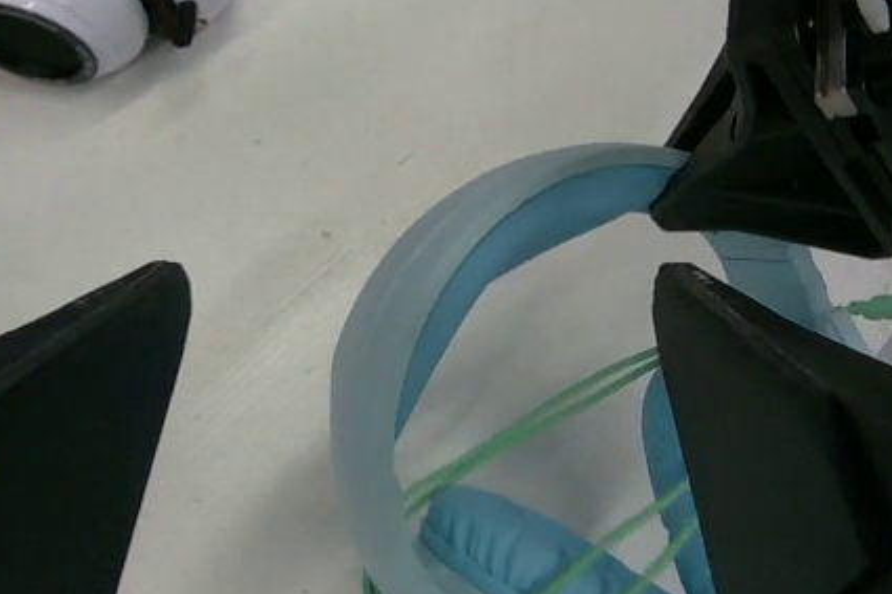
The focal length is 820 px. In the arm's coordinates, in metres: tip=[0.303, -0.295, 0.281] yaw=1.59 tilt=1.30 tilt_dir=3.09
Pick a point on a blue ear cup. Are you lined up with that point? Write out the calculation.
Blue ear cup: pixel (483, 555)
Spot straight below the gripper: (360, 370)
Offset right in the picture ≈ 0.042 m
Offset up in the picture ≈ -0.049 m
Picture right, in the arm's axes = (cos(yaw), sin(yaw)) = (cos(1.59), sin(1.59)) = (-0.019, 1.000)
Picture up, in the arm's axes = (-sin(yaw), cos(yaw)) = (-1.000, -0.019)
Move = offset right * picture right + offset up * picture up = 0.042 * (-0.019, 1.000) + (-0.049) * (-1.000, -0.019) = (0.048, 0.043) m
New position = tip + move = (0.303, -0.295) + (0.048, 0.043) = (0.351, -0.252) m
Distance to move = sqrt(0.048^2 + 0.043^2) = 0.064 m
Lined up (within 0.02 m)? 0.064 >= 0.02, so no
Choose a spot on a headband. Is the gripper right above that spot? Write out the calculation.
Headband: pixel (540, 200)
Spot straight below the gripper: (360, 370)
Offset right in the picture ≈ 0.052 m
Offset up in the picture ≈ 0.051 m
Picture right, in the arm's axes = (cos(yaw), sin(yaw)) = (cos(1.59), sin(1.59)) = (-0.019, 1.000)
Picture up, in the arm's axes = (-sin(yaw), cos(yaw)) = (-1.000, -0.019)
Move = offset right * picture right + offset up * picture up = 0.052 * (-0.019, 1.000) + 0.051 * (-1.000, -0.019) = (-0.052, 0.051) m
New position = tip + move = (0.303, -0.295) + (-0.052, 0.051) = (0.251, -0.244) m
Distance to move = sqrt((-0.052)^2 + 0.051^2) = 0.073 m
Lined up (within 0.02 m)? 0.073 >= 0.02, so no
